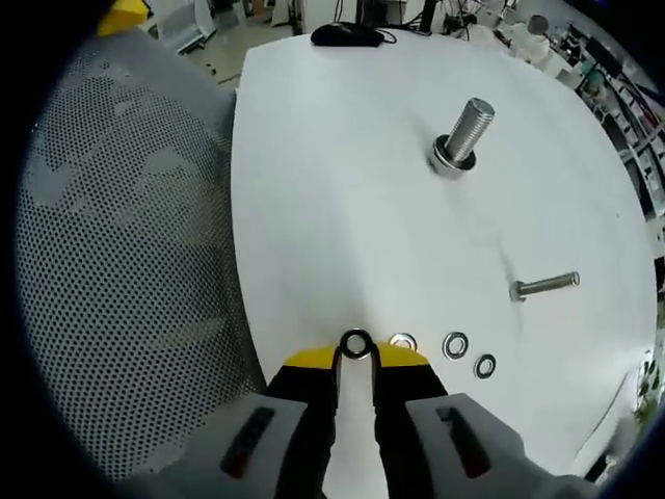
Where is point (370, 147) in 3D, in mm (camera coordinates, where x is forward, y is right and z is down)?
(163, 18, -80)

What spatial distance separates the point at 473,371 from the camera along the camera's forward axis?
0.380 feet

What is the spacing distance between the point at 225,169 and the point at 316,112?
0.100 meters

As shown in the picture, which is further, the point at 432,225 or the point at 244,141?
the point at 244,141

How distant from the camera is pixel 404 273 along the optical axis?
0.135 metres

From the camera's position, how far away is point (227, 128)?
0.183 metres

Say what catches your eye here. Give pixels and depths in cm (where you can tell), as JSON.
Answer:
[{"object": "black mouse", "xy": [348, 34]}, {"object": "washer", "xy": [356, 343], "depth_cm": 12.3}, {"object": "white table", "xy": [343, 198], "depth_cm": 14.9}, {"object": "thinner bolt", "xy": [543, 284]}, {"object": "threaded stud", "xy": [463, 132], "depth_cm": 11.6}]

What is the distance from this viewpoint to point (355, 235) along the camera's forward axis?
0.142 meters

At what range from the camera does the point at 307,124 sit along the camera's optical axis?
0.561ft

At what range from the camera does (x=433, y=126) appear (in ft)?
0.565

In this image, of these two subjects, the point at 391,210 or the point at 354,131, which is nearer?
the point at 391,210

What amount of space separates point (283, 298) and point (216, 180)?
0.410ft

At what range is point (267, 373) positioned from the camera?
117 mm

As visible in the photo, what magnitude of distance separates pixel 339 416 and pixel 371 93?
279 mm

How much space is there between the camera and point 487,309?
0.419 ft

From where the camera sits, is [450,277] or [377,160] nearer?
[450,277]

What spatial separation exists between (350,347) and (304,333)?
29 mm

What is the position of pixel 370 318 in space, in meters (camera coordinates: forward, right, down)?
(0.128, 0.014, 0.043)
